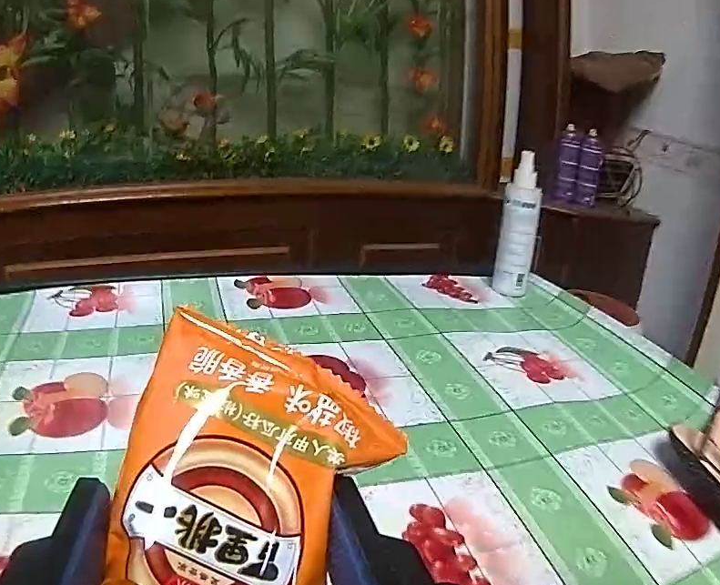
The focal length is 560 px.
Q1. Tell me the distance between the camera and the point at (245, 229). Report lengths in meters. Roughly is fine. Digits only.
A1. 1.3

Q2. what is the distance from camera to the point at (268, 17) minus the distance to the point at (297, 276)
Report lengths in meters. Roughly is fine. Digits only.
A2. 0.6

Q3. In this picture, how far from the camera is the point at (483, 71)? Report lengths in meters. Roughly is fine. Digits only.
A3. 1.4

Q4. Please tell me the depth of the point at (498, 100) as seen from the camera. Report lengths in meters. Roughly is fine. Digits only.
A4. 1.5

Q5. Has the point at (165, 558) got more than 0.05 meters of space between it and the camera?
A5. Yes

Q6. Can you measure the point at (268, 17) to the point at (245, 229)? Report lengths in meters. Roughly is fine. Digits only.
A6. 0.5

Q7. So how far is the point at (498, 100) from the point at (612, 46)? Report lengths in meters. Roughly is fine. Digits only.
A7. 0.6

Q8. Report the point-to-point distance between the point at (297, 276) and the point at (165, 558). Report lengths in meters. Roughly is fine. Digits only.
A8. 0.6

